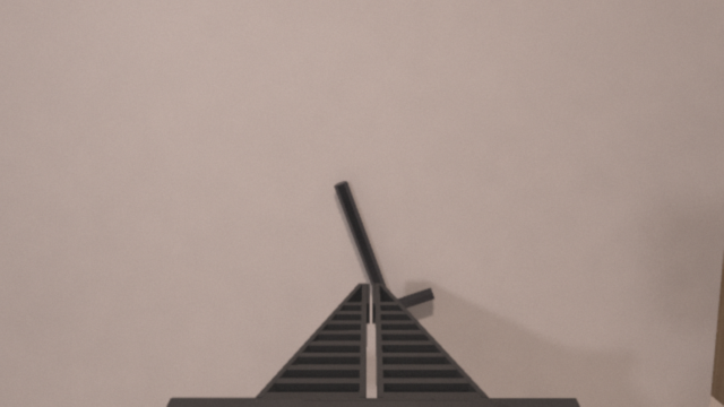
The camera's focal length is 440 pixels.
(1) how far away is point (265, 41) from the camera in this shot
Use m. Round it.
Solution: Approx. 0.21 metres
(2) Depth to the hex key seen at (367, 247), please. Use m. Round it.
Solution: Approx. 0.23 metres
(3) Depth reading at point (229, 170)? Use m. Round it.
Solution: Approx. 0.22 metres
